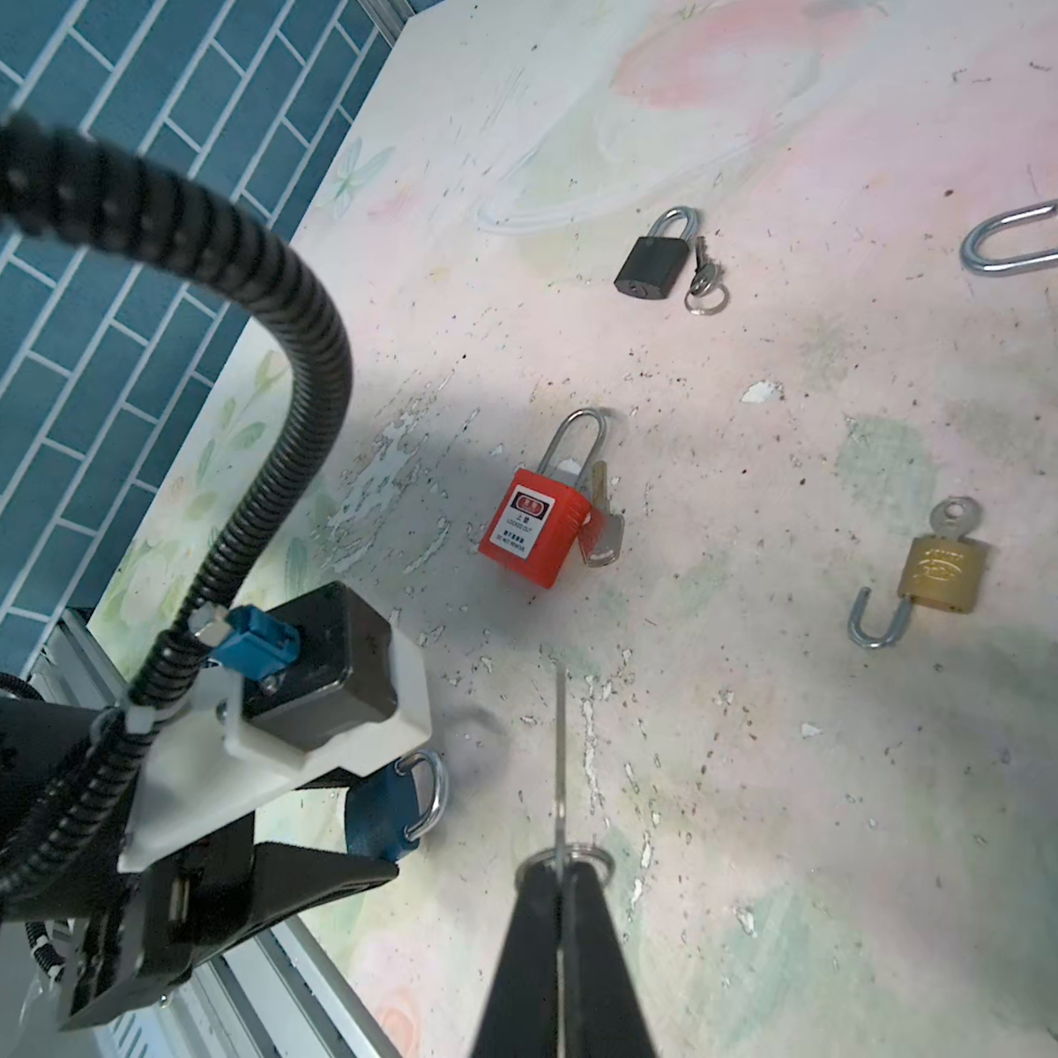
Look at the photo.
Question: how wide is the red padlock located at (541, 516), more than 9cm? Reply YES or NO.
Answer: NO

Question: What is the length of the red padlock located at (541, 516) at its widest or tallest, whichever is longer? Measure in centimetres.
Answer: 9.5cm

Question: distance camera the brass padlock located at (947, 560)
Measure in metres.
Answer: 0.196m

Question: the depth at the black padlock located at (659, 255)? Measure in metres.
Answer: 0.315m

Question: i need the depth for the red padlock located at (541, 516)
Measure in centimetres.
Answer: 28.2cm

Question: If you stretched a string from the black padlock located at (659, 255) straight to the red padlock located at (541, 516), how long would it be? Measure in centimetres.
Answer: 14.9cm

